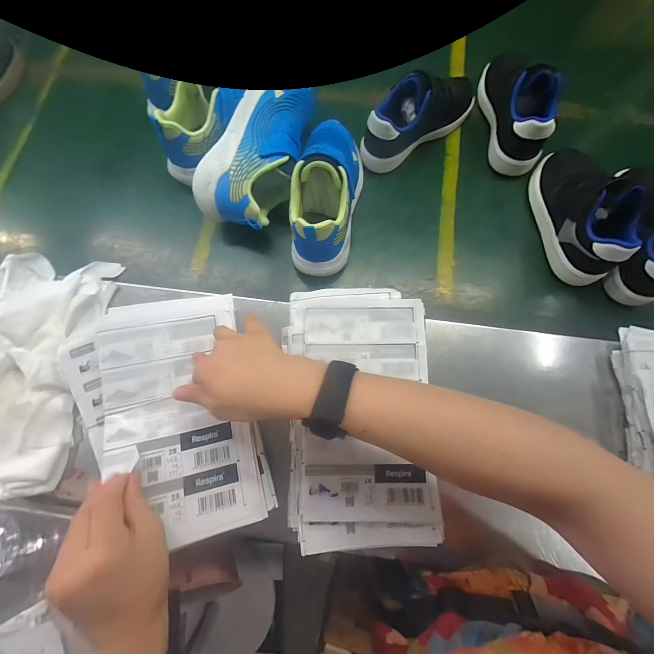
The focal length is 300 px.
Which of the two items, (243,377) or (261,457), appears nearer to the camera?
(243,377)

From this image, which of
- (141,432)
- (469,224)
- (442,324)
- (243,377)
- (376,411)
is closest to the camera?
(376,411)

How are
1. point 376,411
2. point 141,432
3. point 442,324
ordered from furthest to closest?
point 442,324 > point 141,432 > point 376,411

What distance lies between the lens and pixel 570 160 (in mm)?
399

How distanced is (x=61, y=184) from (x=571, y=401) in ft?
2.540

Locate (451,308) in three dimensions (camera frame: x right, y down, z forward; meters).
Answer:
(0.170, -0.025, 0.408)

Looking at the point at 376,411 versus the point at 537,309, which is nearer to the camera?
the point at 376,411

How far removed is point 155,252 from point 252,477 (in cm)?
34.3

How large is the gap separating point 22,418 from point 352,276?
42.5 centimetres

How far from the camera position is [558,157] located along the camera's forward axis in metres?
0.417

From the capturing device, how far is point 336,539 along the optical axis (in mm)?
305

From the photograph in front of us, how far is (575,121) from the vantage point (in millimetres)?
485

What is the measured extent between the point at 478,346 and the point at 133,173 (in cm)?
56.8

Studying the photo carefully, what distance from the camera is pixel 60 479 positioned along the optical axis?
1.114 ft

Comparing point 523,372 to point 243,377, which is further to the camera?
point 523,372

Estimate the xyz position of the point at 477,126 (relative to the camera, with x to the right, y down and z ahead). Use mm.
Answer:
(239, -319, 476)

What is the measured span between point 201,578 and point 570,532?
0.418 m

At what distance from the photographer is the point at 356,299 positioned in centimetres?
36.7

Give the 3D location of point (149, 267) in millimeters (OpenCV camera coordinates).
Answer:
(-254, -85, 429)

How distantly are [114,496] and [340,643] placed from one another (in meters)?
0.440

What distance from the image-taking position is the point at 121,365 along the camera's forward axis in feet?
1.084

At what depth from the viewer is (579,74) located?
0.470 metres

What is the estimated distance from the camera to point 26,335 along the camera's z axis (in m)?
0.352
